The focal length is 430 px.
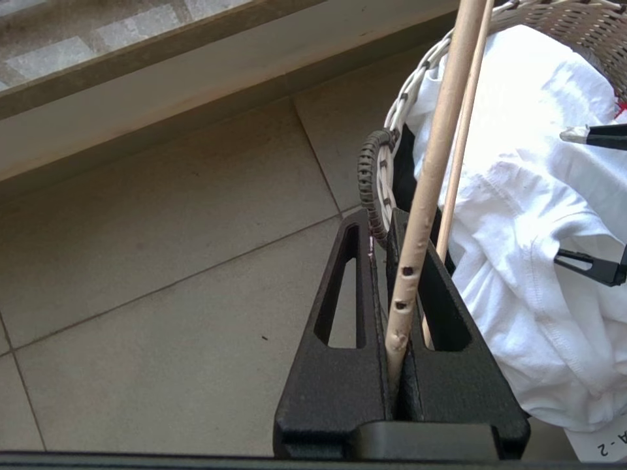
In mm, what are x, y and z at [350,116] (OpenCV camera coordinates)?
(71, -223, 801)

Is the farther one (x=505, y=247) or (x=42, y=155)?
(x=42, y=155)

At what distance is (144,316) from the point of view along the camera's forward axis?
78.0 centimetres

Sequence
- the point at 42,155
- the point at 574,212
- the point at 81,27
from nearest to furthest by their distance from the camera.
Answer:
1. the point at 574,212
2. the point at 81,27
3. the point at 42,155

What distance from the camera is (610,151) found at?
38.3 centimetres

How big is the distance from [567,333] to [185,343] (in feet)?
2.038

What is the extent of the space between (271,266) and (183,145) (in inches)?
10.81

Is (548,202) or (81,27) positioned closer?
(548,202)

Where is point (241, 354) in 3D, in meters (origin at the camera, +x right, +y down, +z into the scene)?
(-0.128, 0.215, 0.774)

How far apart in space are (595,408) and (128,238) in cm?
74.9

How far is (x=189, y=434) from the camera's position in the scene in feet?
2.508

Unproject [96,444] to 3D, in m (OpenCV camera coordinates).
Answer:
(-0.367, 0.357, 0.739)

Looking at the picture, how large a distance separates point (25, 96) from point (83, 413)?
535 mm

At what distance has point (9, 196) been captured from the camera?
0.784 metres

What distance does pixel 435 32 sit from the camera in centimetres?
78.1

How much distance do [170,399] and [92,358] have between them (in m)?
0.157

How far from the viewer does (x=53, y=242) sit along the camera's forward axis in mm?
788

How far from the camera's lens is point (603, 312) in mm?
373

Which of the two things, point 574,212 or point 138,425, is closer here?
point 574,212

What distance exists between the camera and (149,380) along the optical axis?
0.772 metres

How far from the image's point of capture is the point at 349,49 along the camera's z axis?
29.37 inches

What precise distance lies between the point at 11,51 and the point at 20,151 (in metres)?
0.181

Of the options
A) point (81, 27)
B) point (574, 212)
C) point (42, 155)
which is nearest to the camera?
point (574, 212)
